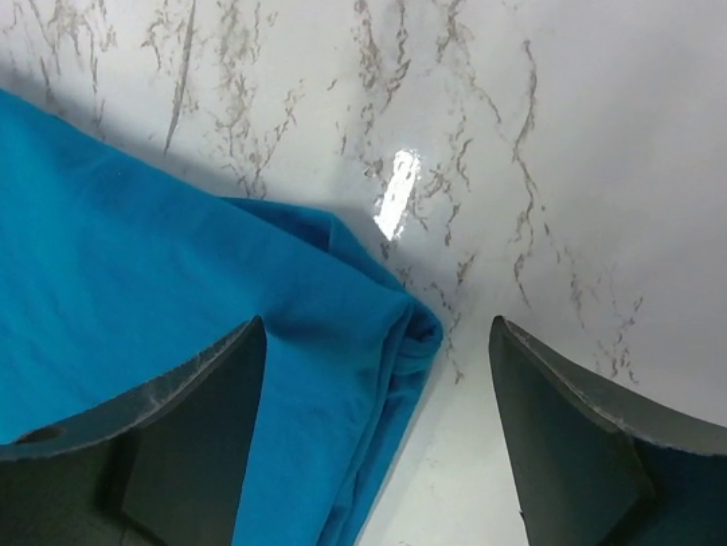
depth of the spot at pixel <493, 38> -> It's roughly 13.5 cm from the lens.
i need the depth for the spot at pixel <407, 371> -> Roughly 15.5 cm.
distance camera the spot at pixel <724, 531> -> I'd say 5.3 cm.
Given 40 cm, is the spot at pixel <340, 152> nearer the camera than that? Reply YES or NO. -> YES
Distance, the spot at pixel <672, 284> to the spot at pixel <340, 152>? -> Roughly 10.0 cm in a straight line.
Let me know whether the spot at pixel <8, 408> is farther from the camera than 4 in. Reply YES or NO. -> YES
